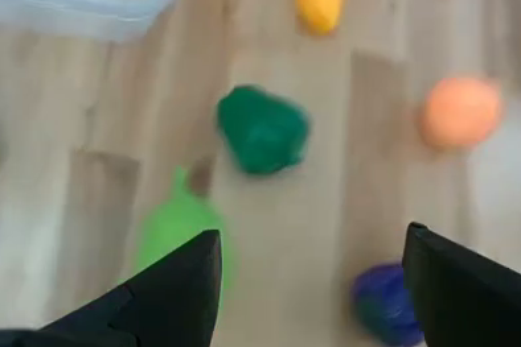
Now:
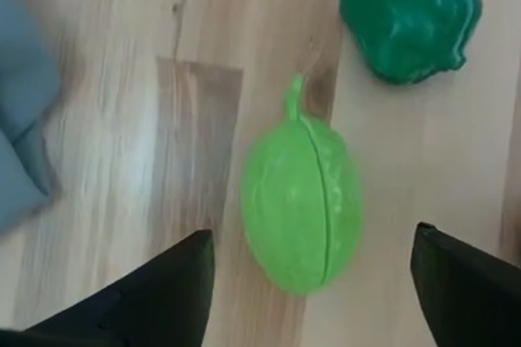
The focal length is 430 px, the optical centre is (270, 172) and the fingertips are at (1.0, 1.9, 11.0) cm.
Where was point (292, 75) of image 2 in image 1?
[179, 167]
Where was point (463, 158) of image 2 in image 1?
[306, 231]
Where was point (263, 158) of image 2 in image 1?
[157, 226]
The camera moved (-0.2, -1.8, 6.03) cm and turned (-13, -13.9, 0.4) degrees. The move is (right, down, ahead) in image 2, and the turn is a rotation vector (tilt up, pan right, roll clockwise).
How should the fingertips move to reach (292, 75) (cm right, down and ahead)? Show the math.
In image 1: (179, 167)
Lens distortion: small
Corrected for the turn = (179, 167) rotated by (13, 13.9, -0.4) degrees = (284, 68)
Disparity in x = 284 − 292 = -8 px, too small to triangulate
Depth by eye ≈ 20.1 cm
Right of the camera = (x − centre x) × depth / focal length = (292 − 270) × 20.1 / 430 = 1.0 cm
Down from the camera = (y − centre y) × depth / focal length = (75 − 172) × 20.1 / 430 = -4.5 cm
From the fingertips = (right, down, depth) − fingertips = (1.0, -4.5, 20.1) − (1.0, 1.9, 11.0) = (0.0, -6.4, 9.1) cm
Would closing now pinch that exact spot? no
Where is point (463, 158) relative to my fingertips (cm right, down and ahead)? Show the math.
In image 1: (306, 231)
Lens distortion: small
Corrected for the turn = (306, 231) rotated by (13, 13.9, -0.4) degrees = (415, 132)
Disparity in x = 415 − 463 = -48 px
Pixels from centre = 415 − 270 = 145 px
Depth = (focal length × move right − pixels from centre × move ahead) / disparity = (430 × (-0.2) − 145 × 6.03) / (-48) = (-86 − 874.35) / (-48) = -960.35 / (-48) = 20.0 cm
Right of the camera = (x − centre x) × depth / focal length = (463 − 270) × 20.0 / 430 = 9.0 cm
Down from the camera = (y − centre y) × depth / focal length = (158 − 172) × 20.0 / 430 = -0.7 cm
From the fingertips = (right, down, depth) − fingertips = (9.0, -0.7, 20.0) − (1.0, 1.9, 11.0) = (8.0, -2.6, 9.0) cm
Would closing now pinch that exact spot? no
